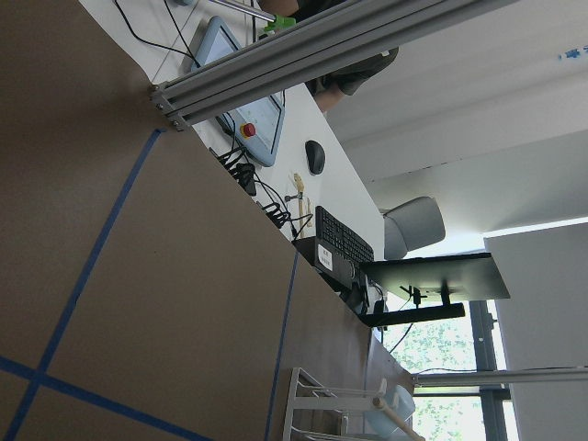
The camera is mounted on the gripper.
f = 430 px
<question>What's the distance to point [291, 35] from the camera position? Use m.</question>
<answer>0.491</answer>
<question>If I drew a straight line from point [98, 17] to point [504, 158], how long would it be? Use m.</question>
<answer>2.089</answer>
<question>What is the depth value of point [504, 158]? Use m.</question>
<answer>2.222</answer>
